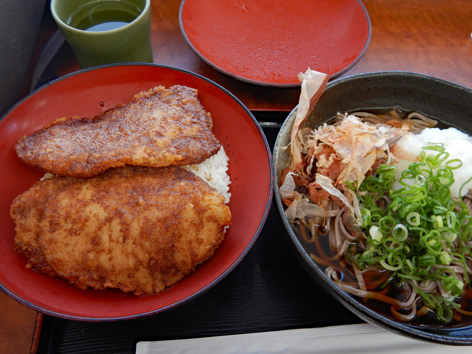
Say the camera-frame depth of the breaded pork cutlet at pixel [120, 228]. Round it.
24 centimeters.

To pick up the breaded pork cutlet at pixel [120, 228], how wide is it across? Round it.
8 centimeters.

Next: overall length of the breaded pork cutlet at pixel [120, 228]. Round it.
14 centimeters.

